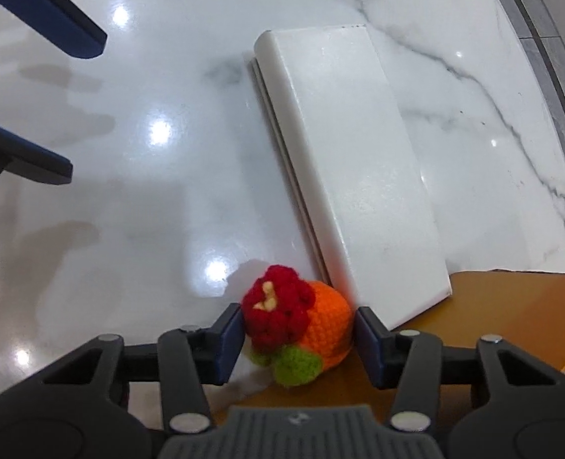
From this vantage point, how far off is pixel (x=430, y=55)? 8.5 inches from the camera.
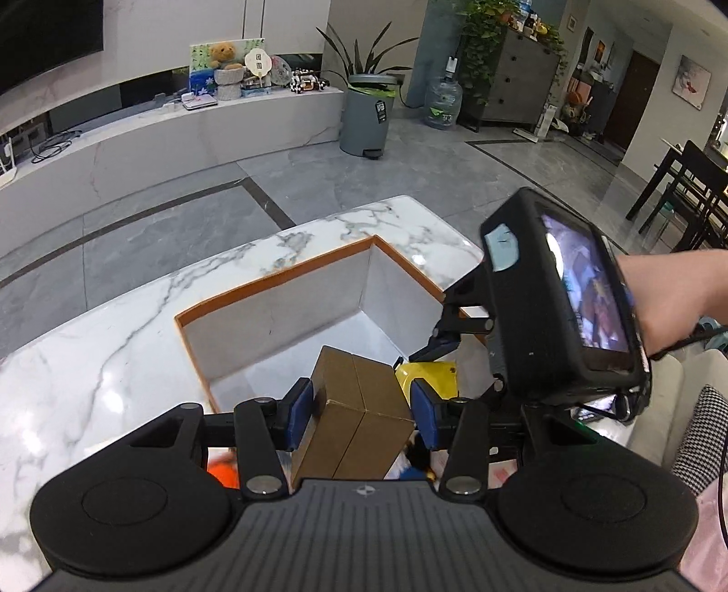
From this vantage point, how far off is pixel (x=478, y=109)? 84.2 inches from the camera.
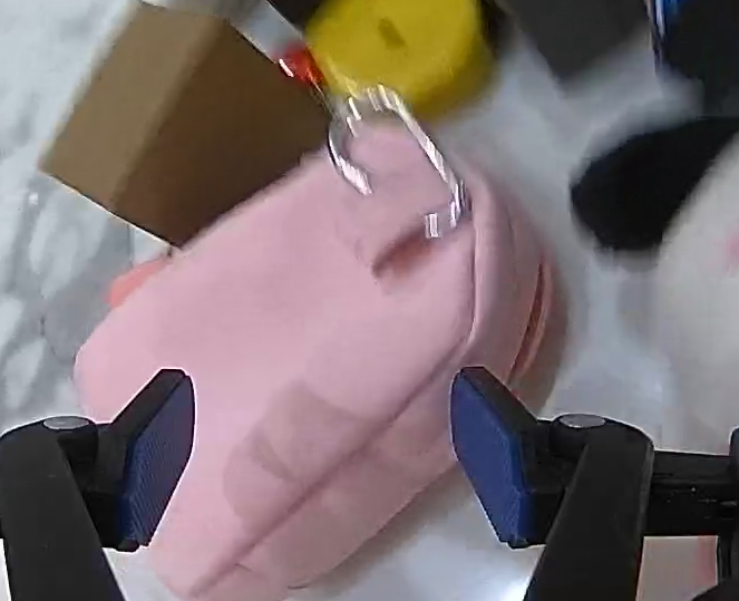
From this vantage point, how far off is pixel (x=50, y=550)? 2.9 inches from the camera.
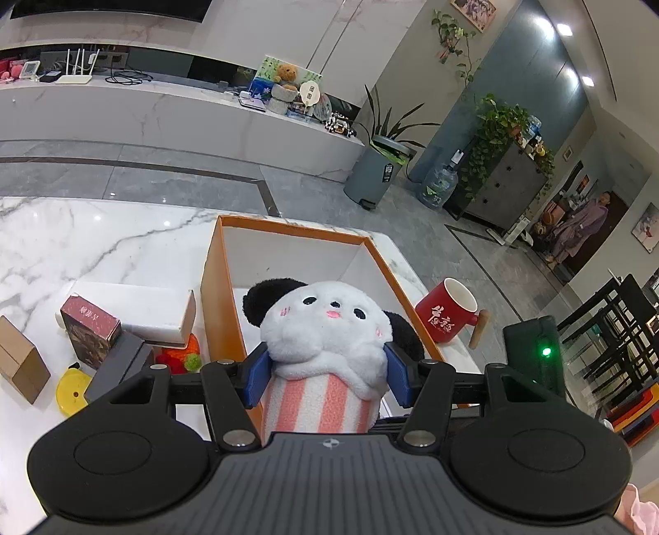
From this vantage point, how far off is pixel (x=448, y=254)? 76.7 inches from the camera.
